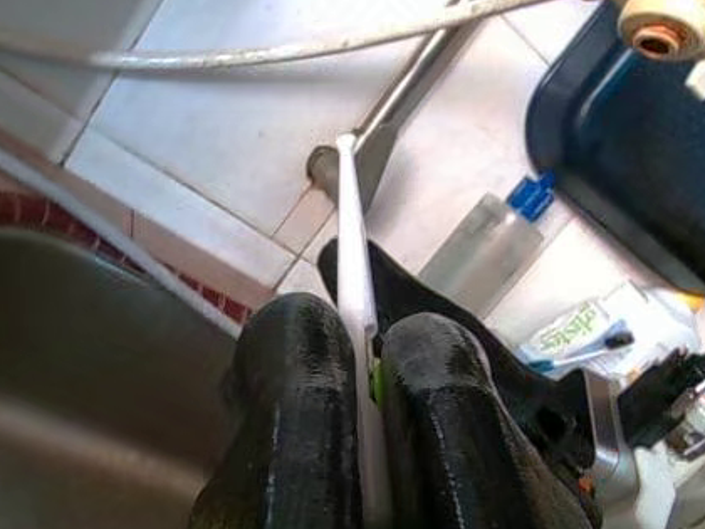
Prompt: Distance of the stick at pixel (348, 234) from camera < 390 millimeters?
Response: yes

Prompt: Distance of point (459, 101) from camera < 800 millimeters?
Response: yes

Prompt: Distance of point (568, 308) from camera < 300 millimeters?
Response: no

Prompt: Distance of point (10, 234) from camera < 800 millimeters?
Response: yes

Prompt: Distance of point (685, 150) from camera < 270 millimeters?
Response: no

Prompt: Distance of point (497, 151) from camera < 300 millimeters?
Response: no

